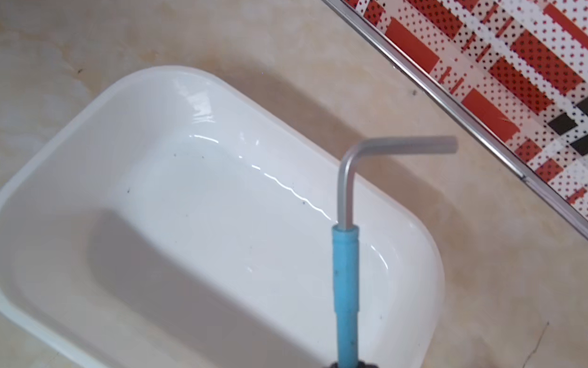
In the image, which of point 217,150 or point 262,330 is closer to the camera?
point 262,330

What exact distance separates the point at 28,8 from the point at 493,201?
17.92 inches

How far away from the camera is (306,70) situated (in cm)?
33.3

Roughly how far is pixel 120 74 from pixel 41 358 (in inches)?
8.19

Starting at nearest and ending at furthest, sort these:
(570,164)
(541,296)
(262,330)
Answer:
1. (262,330)
2. (541,296)
3. (570,164)

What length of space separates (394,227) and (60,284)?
9.15 inches

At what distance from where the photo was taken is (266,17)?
349 mm

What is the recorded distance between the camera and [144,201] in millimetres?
267

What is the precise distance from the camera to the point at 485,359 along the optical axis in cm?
24.4

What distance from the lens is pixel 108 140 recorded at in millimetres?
243

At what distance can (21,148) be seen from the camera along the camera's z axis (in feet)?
0.90

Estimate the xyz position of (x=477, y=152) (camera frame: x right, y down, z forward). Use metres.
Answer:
(0.204, -0.033, 0.328)

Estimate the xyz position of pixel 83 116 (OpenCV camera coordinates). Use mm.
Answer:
(-125, -37, 219)

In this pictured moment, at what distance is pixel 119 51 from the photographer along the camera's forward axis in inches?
12.31

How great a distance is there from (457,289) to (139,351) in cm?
25.7

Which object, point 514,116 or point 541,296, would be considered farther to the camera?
point 514,116

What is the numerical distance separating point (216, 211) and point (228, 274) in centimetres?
4.9

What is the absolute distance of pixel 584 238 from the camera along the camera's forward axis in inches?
11.95

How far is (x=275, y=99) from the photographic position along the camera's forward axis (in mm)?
314

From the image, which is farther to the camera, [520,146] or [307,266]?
[520,146]

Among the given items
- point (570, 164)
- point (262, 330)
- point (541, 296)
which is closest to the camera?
point (262, 330)

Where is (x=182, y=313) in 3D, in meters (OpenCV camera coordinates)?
(-0.079, 0.089, 0.240)

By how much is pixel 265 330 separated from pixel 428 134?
0.796 feet
